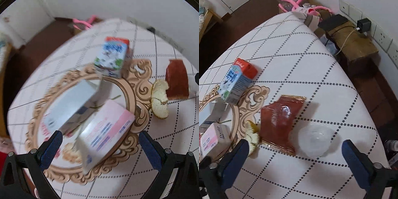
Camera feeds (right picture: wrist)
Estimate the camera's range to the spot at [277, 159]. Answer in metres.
Around 0.163 m.

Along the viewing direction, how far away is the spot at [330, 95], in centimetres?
The depth is 16.6 cm.

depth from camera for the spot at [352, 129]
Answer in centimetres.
The spot at [352, 129] sits about 14.4 cm away.

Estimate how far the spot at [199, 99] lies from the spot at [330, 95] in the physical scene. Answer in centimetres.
Looks like 38.8 cm.

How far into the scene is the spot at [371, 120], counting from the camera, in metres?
0.144 m from the camera.

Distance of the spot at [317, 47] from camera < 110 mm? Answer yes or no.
No

